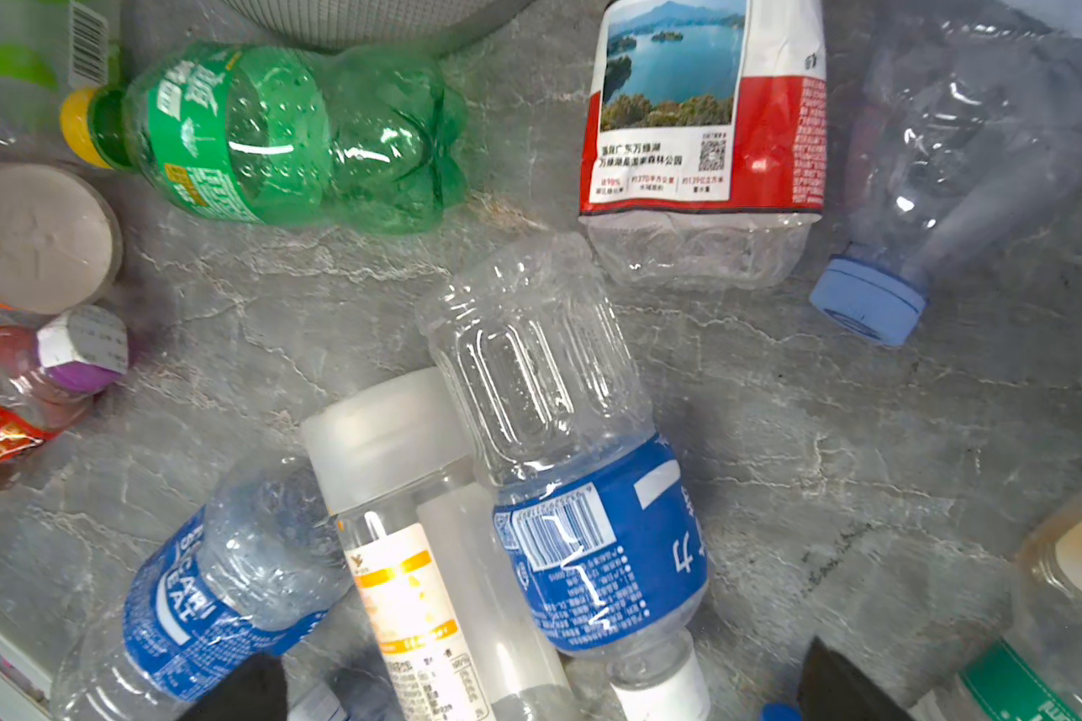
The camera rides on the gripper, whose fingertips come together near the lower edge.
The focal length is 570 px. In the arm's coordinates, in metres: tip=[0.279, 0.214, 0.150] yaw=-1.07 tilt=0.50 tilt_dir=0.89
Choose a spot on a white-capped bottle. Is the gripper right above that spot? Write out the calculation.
White-capped bottle: at (425, 574)
Where the gripper would land: (592, 545)
Error right in the image: about -0.056 m
Error up in the image: about -0.015 m
Image right, in the arm's axes = (cos(yaw), sin(yaw)) = (cos(-1.07), sin(-1.07)) = (0.480, -0.877)
Image up, in the arm's axes = (-sin(yaw), cos(yaw)) = (0.877, 0.480)
Move = error right * image right + error up * image up = -0.056 * (0.480, -0.877) + (-0.015) * (0.877, 0.480) = (-0.040, 0.042) m
Goal = tip + move = (0.279, 0.214) + (-0.040, 0.042) = (0.239, 0.256) m
Distance to move = sqrt((-0.040)^2 + 0.042^2) = 0.058 m
Lined up (within 0.02 m)? 0.058 >= 0.02, so no
